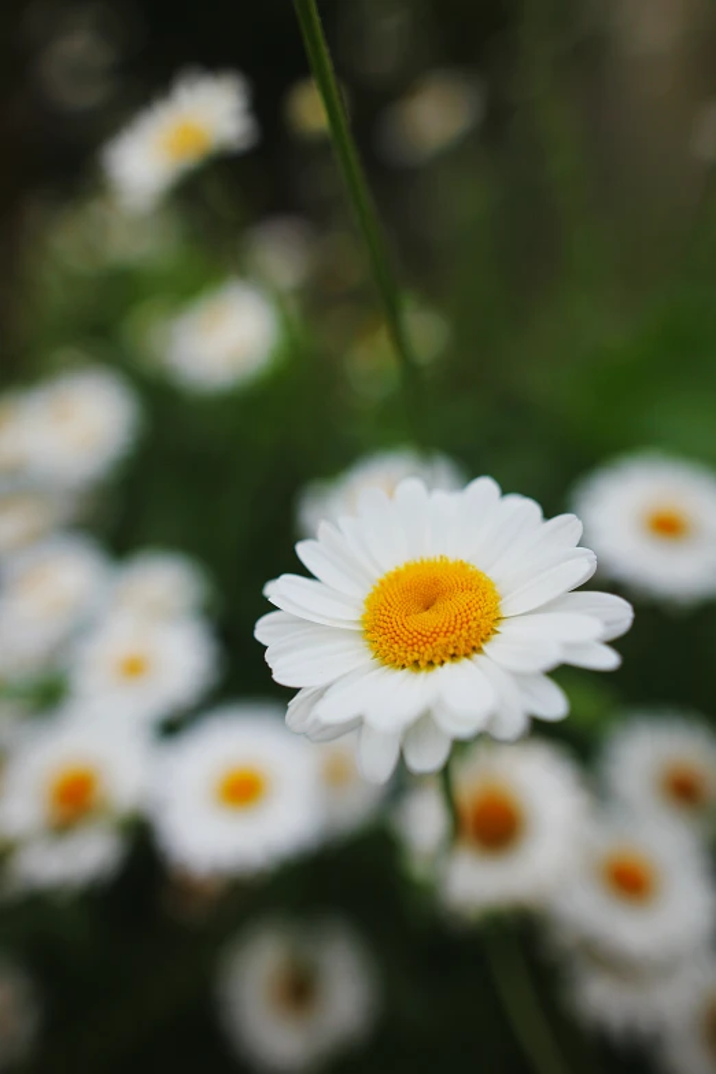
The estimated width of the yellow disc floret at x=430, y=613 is 2 cm.
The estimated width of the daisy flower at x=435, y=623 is 5 cm.
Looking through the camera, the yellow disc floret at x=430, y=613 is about 17 cm away.
